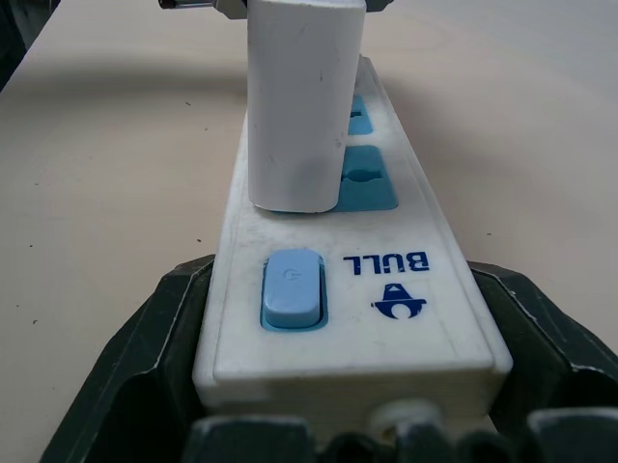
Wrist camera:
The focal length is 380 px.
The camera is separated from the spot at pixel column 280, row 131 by 3.2 inches.
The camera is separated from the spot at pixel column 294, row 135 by 3.2 inches.
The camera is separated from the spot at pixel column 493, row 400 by 2.7 inches.
